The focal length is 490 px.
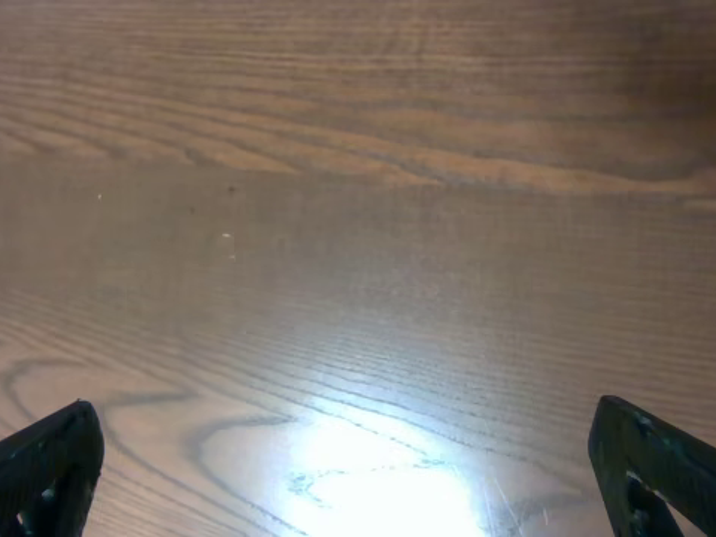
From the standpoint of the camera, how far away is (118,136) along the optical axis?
0.407 m

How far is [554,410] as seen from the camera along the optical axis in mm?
304

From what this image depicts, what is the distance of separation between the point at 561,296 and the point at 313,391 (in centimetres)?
17.9

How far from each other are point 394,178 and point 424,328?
0.346 ft

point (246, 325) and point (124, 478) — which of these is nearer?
point (246, 325)

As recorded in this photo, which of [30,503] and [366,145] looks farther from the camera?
[366,145]

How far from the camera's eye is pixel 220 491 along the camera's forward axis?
368mm

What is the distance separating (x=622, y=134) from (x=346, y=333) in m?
0.216

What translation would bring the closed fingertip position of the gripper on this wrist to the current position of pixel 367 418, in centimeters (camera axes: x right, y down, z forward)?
(1.1, 7.0, 24.2)

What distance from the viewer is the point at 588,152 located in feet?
0.995

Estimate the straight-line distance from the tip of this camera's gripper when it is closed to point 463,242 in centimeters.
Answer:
24.5

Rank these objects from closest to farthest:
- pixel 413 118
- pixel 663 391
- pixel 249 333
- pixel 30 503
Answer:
pixel 30 503
pixel 663 391
pixel 413 118
pixel 249 333

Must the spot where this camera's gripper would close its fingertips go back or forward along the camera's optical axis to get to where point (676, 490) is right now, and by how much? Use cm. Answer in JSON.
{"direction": "back", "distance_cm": 2.1}

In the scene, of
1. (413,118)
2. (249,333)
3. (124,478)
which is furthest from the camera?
(124,478)

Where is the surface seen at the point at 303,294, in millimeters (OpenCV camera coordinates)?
(-40, 19, 354)

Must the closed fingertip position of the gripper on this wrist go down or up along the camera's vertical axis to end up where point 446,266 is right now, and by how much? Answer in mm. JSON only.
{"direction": "up", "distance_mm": 36}

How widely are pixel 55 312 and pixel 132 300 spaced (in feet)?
0.283

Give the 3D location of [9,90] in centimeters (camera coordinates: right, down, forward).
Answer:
(-33.6, -17.2, 44.7)

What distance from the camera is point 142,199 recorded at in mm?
398

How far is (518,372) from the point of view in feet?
1.020

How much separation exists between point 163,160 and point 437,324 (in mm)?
258

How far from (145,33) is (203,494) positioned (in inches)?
15.13

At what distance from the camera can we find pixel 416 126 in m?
0.334

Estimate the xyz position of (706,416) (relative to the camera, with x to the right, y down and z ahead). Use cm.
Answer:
(19.7, 8.4, 28.2)

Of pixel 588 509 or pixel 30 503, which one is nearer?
pixel 30 503

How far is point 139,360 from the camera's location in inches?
15.49

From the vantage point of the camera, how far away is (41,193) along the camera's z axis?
1.414 feet
